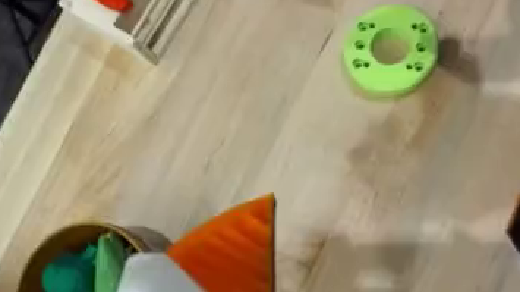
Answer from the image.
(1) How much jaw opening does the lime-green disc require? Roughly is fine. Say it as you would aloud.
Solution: Nine centimetres.
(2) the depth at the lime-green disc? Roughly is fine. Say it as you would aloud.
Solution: Fifty centimetres.
